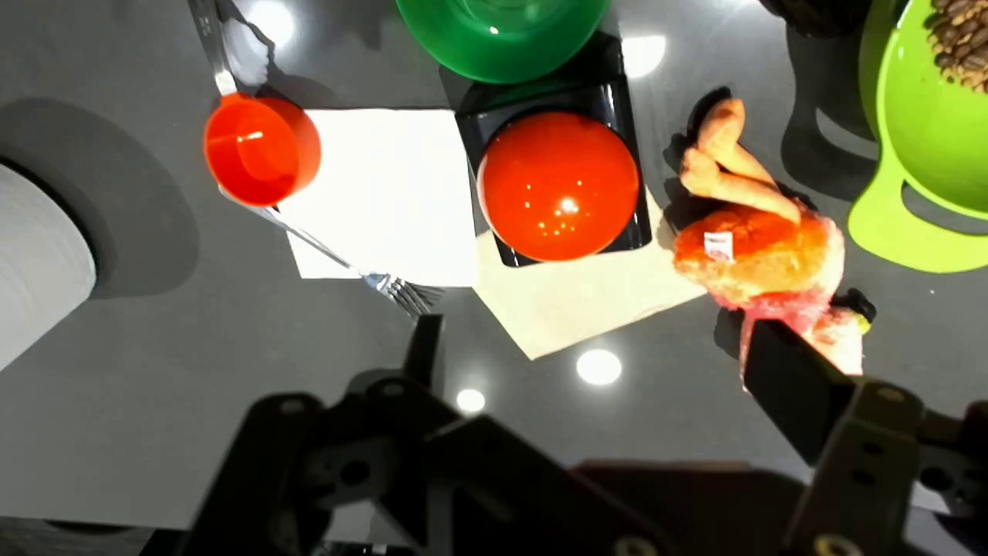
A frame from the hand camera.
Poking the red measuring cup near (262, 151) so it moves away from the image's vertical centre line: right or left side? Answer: right
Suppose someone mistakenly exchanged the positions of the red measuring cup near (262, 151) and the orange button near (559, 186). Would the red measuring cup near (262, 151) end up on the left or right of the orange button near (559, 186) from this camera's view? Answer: right
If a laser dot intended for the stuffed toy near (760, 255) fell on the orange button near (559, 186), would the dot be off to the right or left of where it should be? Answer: left
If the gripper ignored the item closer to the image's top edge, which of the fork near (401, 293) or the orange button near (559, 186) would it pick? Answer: the fork
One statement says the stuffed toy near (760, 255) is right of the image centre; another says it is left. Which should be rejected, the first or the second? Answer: the second
